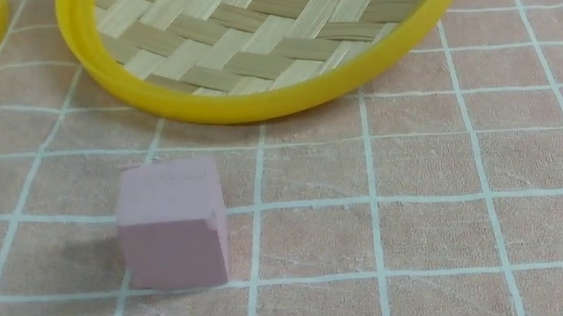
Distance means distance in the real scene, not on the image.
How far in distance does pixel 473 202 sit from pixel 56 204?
0.584 feet

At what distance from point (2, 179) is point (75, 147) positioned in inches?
1.36

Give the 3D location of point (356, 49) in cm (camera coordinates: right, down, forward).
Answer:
(3.7, -5.4, 37.6)

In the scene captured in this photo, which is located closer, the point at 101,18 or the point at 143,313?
the point at 143,313

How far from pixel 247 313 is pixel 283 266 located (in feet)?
0.09

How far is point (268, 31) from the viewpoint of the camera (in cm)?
41.0

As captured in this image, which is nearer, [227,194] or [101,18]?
[227,194]

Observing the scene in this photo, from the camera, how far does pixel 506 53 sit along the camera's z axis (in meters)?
0.41

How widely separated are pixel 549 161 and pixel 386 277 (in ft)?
0.33

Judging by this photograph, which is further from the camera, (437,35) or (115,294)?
(437,35)

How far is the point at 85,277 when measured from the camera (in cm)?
30.3

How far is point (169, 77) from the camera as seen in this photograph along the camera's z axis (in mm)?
399

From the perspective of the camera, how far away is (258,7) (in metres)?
0.43

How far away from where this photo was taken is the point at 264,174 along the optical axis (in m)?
0.34

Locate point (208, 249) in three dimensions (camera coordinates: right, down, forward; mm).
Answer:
(-26, 33, 280)

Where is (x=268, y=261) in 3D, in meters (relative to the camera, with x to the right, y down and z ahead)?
(-0.005, 0.041, 0.300)

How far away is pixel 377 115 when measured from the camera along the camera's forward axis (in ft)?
1.21

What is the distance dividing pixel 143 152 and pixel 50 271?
76mm

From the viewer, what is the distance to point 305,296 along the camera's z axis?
28.5 centimetres

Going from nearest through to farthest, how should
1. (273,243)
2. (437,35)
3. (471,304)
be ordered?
(471,304), (273,243), (437,35)

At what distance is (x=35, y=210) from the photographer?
1.101ft

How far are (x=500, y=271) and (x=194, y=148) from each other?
153mm

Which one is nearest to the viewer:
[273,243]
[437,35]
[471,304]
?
[471,304]
